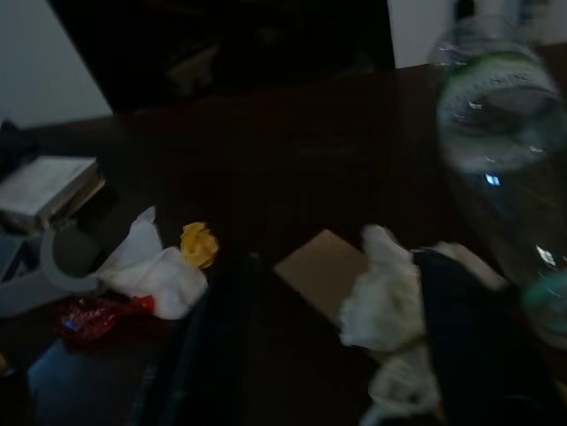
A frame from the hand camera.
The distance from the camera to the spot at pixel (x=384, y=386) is 8.0 in.
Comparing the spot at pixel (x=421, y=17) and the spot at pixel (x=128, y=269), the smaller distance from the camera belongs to the spot at pixel (x=128, y=269).
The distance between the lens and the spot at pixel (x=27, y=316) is 13.9 in.
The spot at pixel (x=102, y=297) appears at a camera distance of 12.9 in.
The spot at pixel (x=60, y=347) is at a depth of 12.4 in.
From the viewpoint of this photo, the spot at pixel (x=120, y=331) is 12.3 in away.
